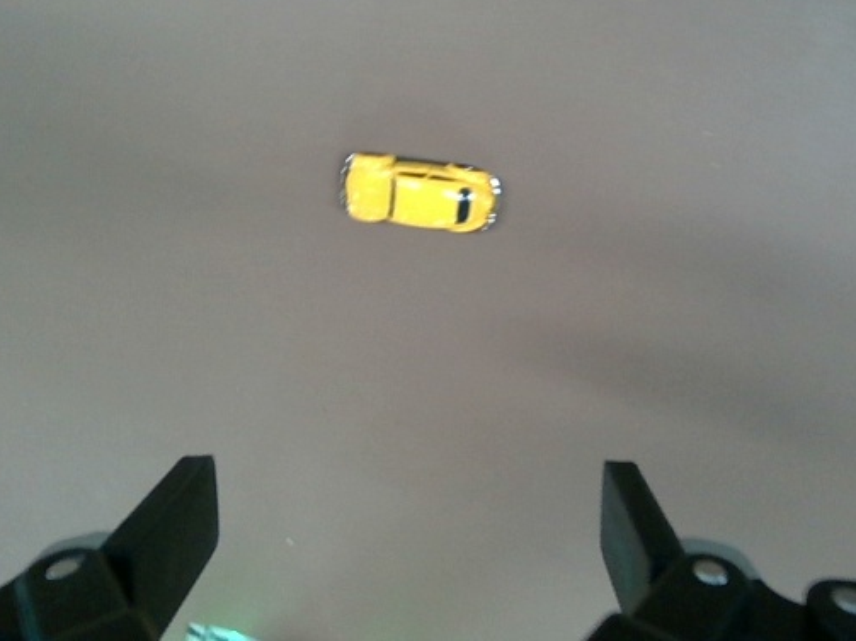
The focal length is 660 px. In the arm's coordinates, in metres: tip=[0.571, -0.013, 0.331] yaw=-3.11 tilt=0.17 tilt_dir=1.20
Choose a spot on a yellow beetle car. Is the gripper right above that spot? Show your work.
Yellow beetle car: pixel (429, 194)
Spot straight below the gripper: (467, 206)
Error right in the picture ≈ -0.025 m
Error up in the picture ≈ 0.009 m
Picture right, in the arm's axes = (cos(yaw), sin(yaw)) = (cos(-3.11), sin(-3.11)) = (-1.000, -0.032)
Picture up, in the arm's axes = (-sin(yaw), cos(yaw)) = (0.032, -1.000)
Move = error right × picture right + error up × picture up = -0.025 × (-1.000, -0.032) + 0.009 × (0.032, -1.000) = (0.025, -0.008) m
Goal = tip + move = (0.571, -0.013) + (0.025, -0.008) = (0.596, -0.021) m
Length of the move = √(0.025² + (-0.008)²) = 0.026 m
Lined up (within 0.02 m)? 0.026 ≥ 0.02, so no
